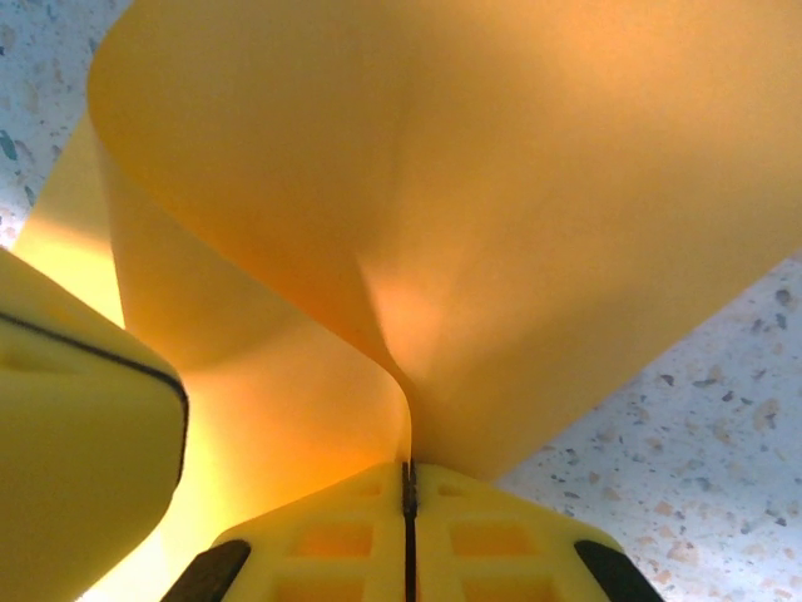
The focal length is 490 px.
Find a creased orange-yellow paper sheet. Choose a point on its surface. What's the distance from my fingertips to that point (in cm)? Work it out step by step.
Where the fingertips would meet: at (410, 488), depth ≈ 9.3 cm
Creased orange-yellow paper sheet: at (455, 212), depth ≈ 7.8 cm
Ahead = object depth - fingertip depth = 7.8 - 9.3 = -1.5 cm
Right of the fingertips ≈ 0.7 cm
Down from the fingertips ≈ -4.9 cm
Total distance = √(ahead² + right² + down²) = √((-1.5)² + 0.7² + (-4.9)²) = 5.2 cm
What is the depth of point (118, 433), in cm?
4.2
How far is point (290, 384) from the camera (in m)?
0.09
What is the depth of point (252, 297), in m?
0.09
